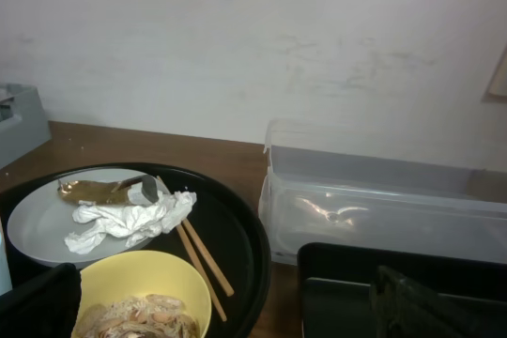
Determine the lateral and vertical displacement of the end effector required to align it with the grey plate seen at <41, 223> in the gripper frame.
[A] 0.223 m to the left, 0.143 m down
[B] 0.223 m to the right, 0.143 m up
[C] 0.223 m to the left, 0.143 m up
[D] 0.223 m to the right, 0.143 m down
A
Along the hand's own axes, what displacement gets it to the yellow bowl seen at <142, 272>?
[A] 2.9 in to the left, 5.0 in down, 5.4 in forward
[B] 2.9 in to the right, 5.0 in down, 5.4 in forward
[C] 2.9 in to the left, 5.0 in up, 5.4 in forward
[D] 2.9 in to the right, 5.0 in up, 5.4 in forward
A
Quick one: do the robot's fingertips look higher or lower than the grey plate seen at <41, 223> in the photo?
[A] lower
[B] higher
A
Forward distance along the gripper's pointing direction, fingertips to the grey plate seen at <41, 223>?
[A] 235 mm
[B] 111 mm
A
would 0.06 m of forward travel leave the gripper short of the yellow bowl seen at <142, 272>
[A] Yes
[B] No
A
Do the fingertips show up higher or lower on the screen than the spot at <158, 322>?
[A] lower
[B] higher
B
